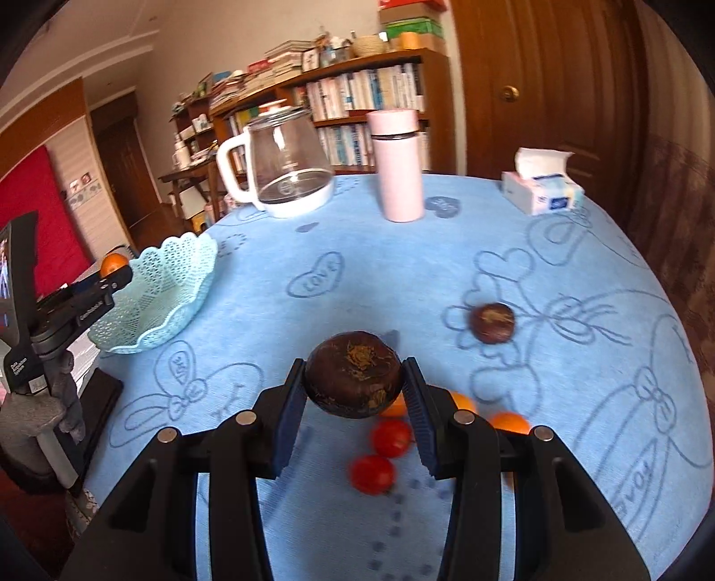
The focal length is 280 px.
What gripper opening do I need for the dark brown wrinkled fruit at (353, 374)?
Approximately 3.9 cm.
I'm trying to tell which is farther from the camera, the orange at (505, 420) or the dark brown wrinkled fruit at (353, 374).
The orange is deeper.
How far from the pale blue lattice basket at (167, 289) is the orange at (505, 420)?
Somewhere around 43.1 cm.
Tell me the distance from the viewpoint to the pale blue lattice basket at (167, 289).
34.0 cm or so.
